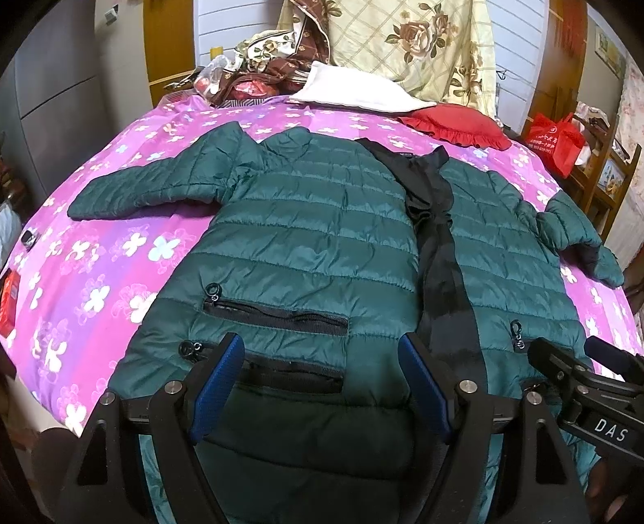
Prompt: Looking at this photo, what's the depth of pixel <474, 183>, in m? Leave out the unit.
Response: 0.353

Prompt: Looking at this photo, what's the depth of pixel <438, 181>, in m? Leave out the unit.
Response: 0.334

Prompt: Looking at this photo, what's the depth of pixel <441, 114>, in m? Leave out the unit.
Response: 0.561

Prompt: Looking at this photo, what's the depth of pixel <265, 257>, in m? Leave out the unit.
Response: 0.211

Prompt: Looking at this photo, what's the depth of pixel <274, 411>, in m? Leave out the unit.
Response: 0.122

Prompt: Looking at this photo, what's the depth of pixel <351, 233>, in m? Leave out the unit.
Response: 0.239

